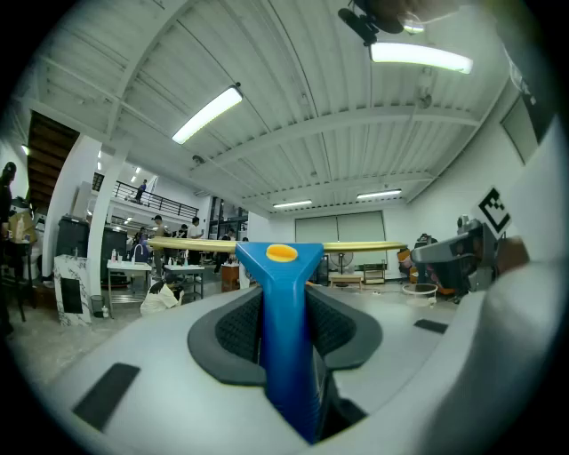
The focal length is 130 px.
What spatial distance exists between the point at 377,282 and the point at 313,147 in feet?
14.78

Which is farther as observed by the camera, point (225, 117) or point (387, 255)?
point (387, 255)

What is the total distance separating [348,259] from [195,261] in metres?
4.79

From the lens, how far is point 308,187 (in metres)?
3.52

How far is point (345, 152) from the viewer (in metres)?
2.22

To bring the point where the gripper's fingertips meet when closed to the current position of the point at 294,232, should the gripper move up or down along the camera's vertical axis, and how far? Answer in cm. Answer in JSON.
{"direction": "down", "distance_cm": 34.2}

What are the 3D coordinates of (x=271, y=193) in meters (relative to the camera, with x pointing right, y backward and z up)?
(-0.342, -3.942, 0.893)

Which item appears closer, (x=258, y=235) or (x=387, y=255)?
(x=387, y=255)

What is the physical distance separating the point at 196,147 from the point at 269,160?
1.42 metres

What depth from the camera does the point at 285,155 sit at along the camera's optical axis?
2.37 metres

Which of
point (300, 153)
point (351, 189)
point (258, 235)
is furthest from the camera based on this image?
point (258, 235)

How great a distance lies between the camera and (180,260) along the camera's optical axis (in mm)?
2309

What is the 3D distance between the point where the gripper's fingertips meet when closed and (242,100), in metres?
2.03

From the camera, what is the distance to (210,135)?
176.5 cm

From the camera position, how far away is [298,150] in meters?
2.25

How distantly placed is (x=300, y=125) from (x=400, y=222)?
503.5 centimetres

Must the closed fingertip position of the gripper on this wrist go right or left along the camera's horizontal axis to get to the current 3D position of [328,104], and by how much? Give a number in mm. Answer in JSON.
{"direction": "right", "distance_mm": 575}

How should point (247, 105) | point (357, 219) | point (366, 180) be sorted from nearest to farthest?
point (247, 105) < point (366, 180) < point (357, 219)

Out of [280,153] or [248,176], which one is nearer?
[280,153]

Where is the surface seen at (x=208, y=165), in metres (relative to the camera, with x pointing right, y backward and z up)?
(-1.475, -2.332, 1.136)

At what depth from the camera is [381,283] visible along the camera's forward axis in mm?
3651

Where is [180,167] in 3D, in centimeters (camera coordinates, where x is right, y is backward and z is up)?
(-222.0, -237.2, 120.9)

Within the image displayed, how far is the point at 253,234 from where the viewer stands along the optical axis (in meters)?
6.16

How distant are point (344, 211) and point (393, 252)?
2399 mm

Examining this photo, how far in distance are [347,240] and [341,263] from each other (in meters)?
0.98

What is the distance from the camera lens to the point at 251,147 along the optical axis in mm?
1908

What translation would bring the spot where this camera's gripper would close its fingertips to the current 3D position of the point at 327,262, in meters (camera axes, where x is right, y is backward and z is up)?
(1.492, -4.161, -1.285)
